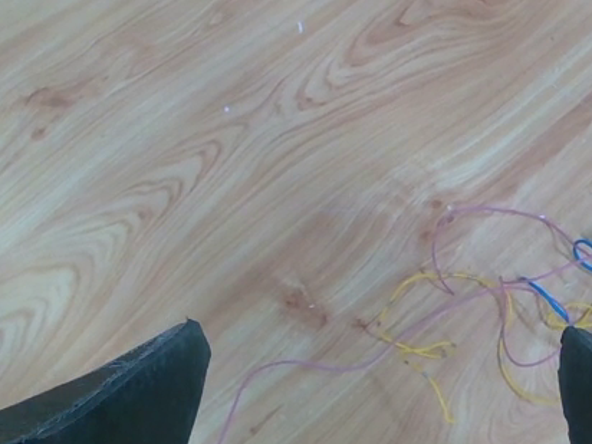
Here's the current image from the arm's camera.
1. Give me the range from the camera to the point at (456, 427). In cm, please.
about 30.8 cm
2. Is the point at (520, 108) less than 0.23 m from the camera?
no
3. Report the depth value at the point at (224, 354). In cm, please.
about 32.8 cm
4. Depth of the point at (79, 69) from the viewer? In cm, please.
about 37.1 cm
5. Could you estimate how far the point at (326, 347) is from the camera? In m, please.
about 0.324 m
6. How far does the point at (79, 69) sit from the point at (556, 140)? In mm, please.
about 270 mm
